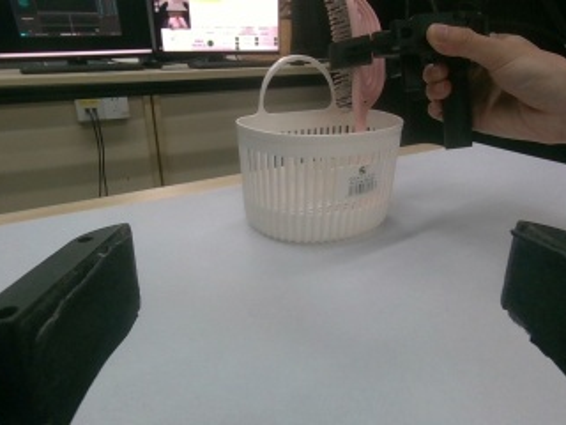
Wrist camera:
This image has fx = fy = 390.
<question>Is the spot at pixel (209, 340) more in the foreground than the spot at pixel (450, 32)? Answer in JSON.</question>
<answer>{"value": true}</answer>
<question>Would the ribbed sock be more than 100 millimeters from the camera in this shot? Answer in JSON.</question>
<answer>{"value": null}</answer>
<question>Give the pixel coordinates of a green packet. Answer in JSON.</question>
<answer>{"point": null}</answer>
